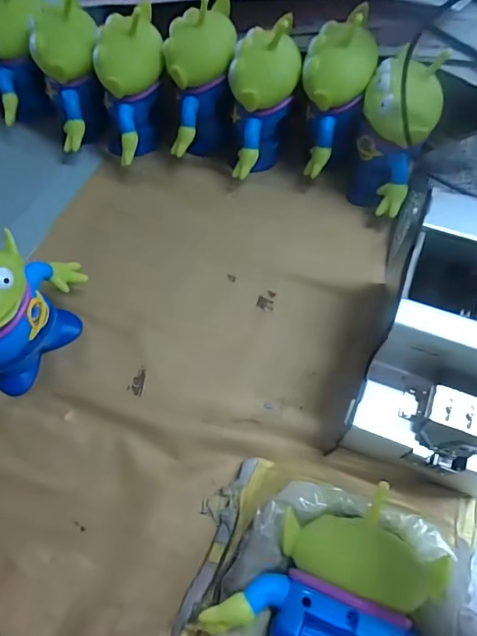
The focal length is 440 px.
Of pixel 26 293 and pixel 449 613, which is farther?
pixel 26 293

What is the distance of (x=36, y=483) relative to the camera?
1.287 feet

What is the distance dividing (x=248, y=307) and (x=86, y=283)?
16.6 centimetres

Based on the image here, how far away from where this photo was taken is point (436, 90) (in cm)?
43.1

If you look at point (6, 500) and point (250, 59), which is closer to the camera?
point (6, 500)

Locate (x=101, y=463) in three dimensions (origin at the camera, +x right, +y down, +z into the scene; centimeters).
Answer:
(-12.1, 12.9, 39.3)

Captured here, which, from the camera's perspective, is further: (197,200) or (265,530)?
(197,200)

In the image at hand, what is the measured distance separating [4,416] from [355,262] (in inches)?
14.99

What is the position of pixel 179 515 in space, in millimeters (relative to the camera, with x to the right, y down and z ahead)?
(-49, 166, 370)

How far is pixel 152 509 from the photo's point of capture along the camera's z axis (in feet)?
1.227

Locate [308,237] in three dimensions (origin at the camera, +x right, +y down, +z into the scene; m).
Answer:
(0.078, -0.090, 0.496)

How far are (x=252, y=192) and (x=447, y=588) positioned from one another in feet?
1.388

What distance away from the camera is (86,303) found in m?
0.454

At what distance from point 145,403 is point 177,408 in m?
0.032

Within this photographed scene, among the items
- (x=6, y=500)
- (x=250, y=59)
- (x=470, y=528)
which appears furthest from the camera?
(x=250, y=59)

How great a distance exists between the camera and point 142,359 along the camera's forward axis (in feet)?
1.421

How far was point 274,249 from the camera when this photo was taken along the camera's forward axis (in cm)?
48.7

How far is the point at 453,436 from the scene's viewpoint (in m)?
0.309

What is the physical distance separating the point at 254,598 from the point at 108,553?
0.138 metres

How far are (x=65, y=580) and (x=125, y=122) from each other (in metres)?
0.453

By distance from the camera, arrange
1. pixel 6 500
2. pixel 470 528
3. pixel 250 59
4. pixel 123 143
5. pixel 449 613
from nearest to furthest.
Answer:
1. pixel 449 613
2. pixel 470 528
3. pixel 6 500
4. pixel 250 59
5. pixel 123 143

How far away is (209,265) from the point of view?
18.86 inches

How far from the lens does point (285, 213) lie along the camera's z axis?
51.1 cm
